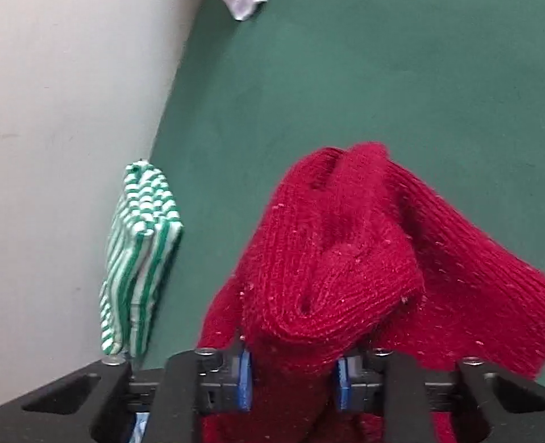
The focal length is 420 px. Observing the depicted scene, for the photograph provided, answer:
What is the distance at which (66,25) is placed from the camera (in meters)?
0.44

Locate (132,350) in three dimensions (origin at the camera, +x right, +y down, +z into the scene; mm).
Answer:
(-202, 181, 555)

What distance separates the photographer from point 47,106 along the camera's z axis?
0.49 metres

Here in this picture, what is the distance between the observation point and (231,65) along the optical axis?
0.41 metres

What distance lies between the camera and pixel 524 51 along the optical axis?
6.24 inches

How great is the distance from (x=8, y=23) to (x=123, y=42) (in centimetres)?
16.0

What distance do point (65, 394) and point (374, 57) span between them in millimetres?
242

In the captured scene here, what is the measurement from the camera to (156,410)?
2.70 inches

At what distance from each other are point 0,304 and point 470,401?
77.6 cm

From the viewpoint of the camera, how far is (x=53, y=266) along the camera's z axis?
0.64 meters

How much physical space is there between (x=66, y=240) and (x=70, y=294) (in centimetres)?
12.1

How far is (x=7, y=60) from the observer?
428 millimetres

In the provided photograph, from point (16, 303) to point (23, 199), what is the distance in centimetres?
21.8

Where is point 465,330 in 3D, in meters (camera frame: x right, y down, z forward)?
(0.061, 0.034, 0.120)

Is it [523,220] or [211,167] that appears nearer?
[523,220]

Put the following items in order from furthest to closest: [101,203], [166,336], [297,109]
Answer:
[101,203] > [166,336] > [297,109]

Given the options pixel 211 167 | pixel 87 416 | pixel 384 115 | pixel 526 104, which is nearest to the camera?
pixel 87 416

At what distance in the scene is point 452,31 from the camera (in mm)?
193

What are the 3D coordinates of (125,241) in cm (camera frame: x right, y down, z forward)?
(-17.3, 2.3, 47.2)

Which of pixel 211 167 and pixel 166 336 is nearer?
pixel 211 167

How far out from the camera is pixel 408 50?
219mm

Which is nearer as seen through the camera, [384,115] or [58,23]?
[384,115]

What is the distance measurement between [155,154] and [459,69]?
0.47 m
